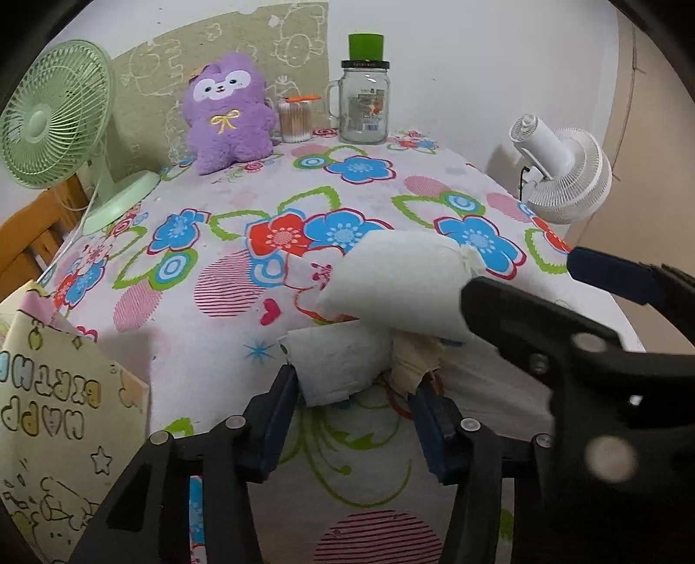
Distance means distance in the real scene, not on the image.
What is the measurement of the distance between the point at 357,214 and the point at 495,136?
614mm

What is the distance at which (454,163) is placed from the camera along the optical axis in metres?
0.323

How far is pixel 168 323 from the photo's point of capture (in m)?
0.152

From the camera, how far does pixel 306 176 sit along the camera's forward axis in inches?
11.13

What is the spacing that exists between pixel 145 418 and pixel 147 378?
2.9 centimetres

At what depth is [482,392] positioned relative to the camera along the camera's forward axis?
0.123 m

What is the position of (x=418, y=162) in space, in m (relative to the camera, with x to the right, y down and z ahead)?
(0.091, -0.188, 0.315)

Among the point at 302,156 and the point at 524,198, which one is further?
the point at 524,198

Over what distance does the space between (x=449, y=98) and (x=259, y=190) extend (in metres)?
0.497

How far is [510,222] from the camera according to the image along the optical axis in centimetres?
22.8

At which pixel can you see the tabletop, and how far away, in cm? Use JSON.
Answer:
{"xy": [303, 182], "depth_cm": 27.1}

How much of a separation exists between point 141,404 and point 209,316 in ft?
0.239

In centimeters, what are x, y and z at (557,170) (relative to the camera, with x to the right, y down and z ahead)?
(48.8, -31.2, 42.8)

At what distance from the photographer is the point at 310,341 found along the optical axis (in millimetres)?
117

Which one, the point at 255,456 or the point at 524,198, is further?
the point at 524,198

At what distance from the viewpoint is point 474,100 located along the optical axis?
447 millimetres

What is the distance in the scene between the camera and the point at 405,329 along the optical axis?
0.115 metres

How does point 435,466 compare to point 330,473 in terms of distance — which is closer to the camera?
point 435,466
